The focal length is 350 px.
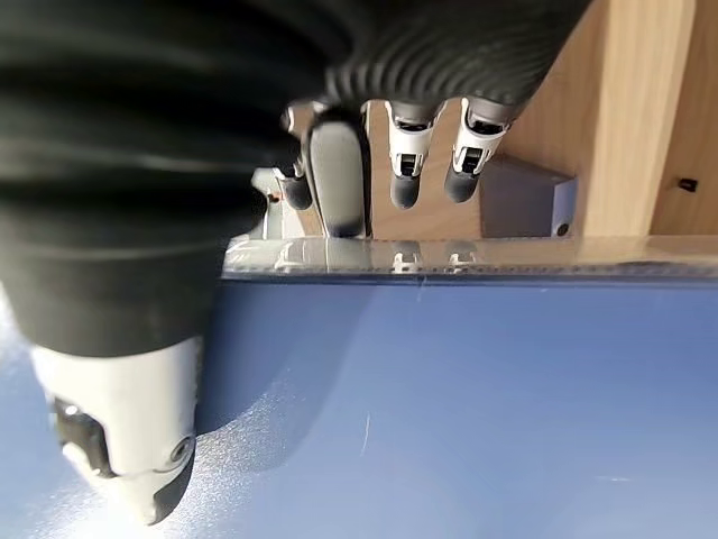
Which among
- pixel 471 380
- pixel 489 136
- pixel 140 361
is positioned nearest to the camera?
pixel 140 361

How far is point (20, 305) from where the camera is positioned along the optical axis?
5.1cm

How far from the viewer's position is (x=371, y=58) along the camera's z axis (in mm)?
60

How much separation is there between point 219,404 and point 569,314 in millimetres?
82

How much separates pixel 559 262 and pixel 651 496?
75mm

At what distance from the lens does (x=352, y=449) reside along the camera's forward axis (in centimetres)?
9.1

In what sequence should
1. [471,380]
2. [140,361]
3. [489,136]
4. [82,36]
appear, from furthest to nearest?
1. [489,136]
2. [471,380]
3. [140,361]
4. [82,36]

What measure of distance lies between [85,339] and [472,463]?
8.8 cm

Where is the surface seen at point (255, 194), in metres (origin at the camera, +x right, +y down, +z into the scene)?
(-0.015, -0.016, 0.062)

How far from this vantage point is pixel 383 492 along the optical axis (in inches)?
3.65

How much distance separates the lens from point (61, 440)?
7.0 centimetres

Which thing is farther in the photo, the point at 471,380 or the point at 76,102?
the point at 471,380

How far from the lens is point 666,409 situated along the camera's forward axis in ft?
0.268

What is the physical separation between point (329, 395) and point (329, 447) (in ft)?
0.048

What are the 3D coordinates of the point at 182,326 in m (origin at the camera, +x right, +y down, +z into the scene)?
(-0.028, 0.007, 0.062)

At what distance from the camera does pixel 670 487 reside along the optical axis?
8.6cm

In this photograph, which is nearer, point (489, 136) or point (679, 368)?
point (679, 368)

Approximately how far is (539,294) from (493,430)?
43 millimetres

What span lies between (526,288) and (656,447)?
2.52 inches

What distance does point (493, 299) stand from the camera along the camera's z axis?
0.213 ft

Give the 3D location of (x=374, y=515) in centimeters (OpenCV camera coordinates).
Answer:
(0.9, 6.2, 9.4)

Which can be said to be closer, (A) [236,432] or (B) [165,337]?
(B) [165,337]

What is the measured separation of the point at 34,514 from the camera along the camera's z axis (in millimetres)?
102
